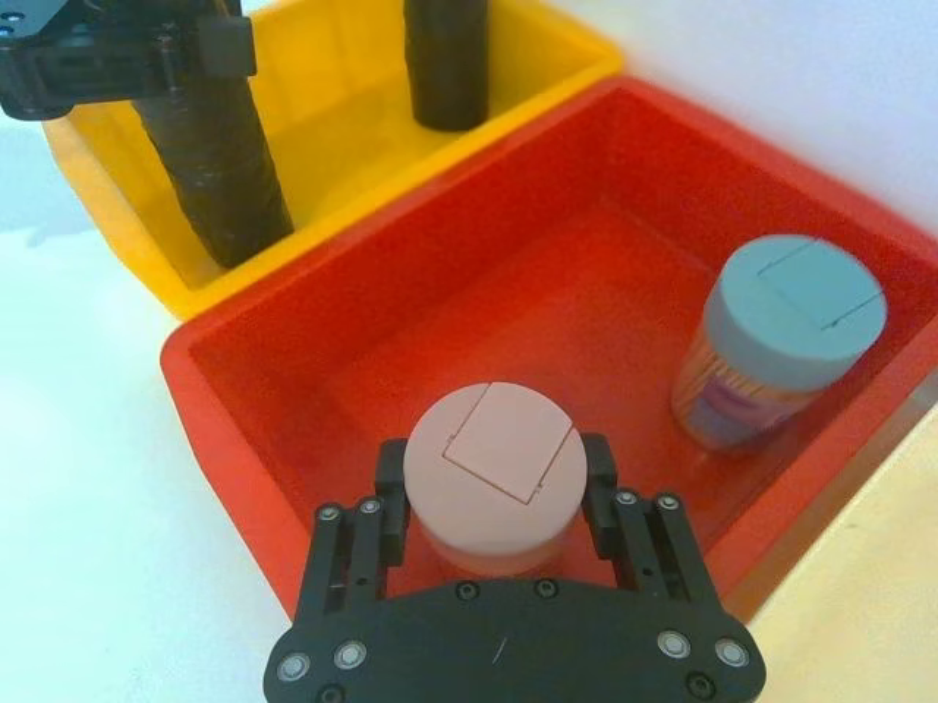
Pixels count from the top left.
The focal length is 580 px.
Tell me how wide the grey-blue-lidded jar located at column 796, row 308 is. Measure in m.

0.047 m.

